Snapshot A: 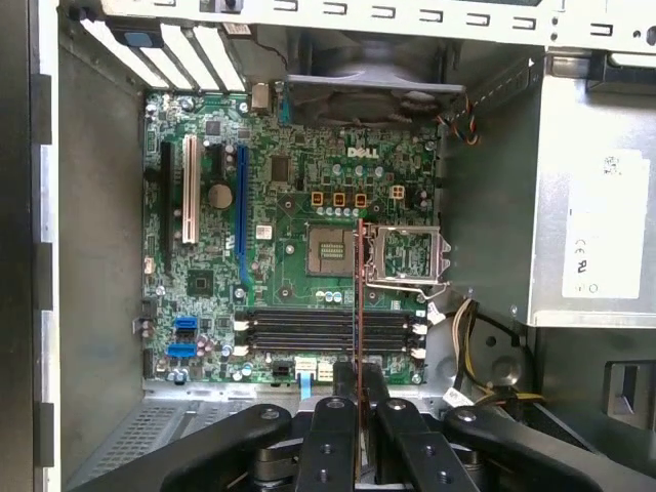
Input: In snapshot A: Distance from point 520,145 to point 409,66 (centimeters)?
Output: 7.8 cm
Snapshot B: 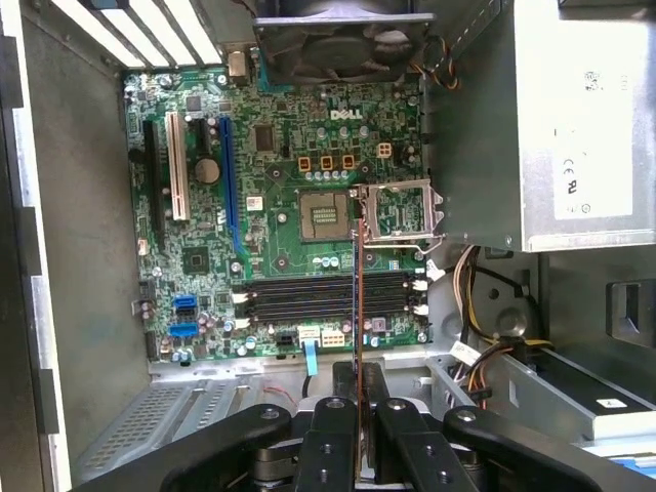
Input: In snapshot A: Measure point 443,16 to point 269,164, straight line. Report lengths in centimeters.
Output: 18.9 cm
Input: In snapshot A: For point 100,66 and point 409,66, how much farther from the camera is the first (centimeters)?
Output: 6.3 cm
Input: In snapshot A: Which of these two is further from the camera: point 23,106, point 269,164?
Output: point 269,164
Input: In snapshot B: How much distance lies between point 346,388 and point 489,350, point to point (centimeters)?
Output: 22.5 cm
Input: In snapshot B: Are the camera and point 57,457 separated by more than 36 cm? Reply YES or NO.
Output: NO
